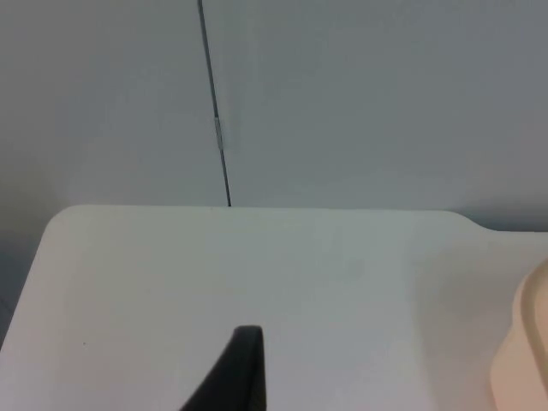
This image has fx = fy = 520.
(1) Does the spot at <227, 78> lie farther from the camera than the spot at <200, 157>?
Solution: No.
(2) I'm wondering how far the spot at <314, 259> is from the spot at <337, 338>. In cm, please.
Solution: 10.0 cm.
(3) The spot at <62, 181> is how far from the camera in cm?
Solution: 62.4 cm.
